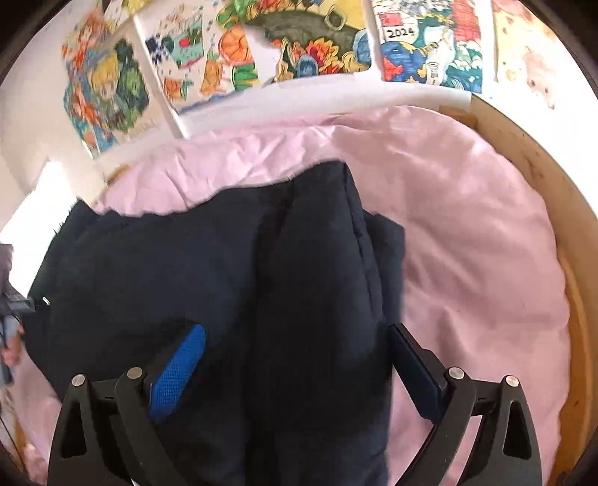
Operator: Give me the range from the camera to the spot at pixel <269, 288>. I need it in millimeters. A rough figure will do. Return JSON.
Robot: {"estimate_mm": 132}
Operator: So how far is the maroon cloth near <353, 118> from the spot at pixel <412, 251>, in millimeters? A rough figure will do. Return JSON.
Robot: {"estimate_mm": null}
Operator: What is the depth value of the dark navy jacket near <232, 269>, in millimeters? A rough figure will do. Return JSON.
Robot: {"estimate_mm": 144}
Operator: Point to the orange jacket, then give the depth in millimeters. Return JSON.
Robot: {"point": null, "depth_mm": null}
